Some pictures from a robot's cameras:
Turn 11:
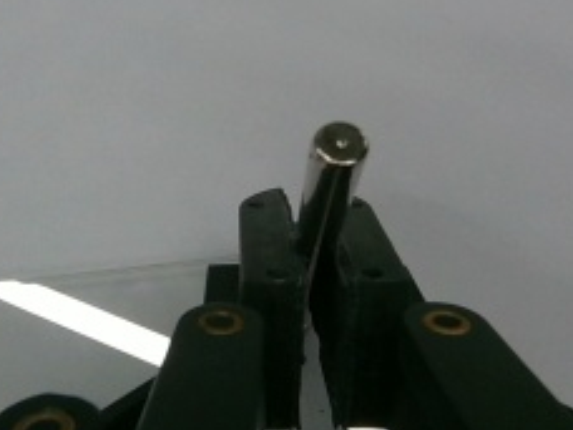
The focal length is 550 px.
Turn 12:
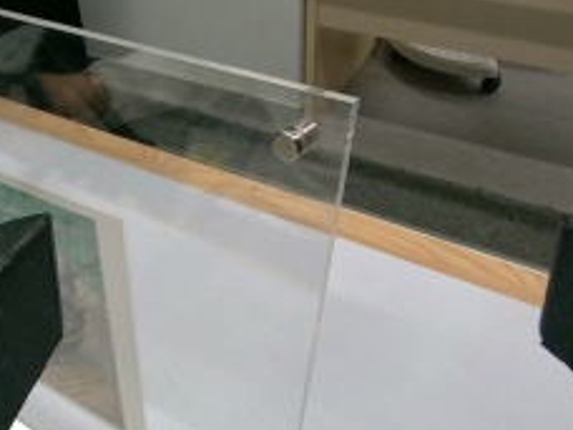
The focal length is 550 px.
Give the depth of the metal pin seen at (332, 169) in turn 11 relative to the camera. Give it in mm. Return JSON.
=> {"result_mm": 74}
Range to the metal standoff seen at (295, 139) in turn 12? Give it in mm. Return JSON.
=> {"result_mm": 146}
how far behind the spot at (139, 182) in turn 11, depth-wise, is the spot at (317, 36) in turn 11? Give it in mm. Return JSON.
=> {"result_mm": 23}
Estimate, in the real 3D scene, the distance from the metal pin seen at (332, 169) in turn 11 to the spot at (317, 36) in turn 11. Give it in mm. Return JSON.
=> {"result_mm": 91}
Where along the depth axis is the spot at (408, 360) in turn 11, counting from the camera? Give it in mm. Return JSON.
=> {"result_mm": 70}
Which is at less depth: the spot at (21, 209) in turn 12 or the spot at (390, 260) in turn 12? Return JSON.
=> {"result": "spot at (21, 209) in turn 12"}
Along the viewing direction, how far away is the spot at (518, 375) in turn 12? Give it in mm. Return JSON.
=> {"result_mm": 344}
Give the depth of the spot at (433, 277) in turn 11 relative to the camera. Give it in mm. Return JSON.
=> {"result_mm": 125}
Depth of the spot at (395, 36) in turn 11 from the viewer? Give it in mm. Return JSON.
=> {"result_mm": 155}
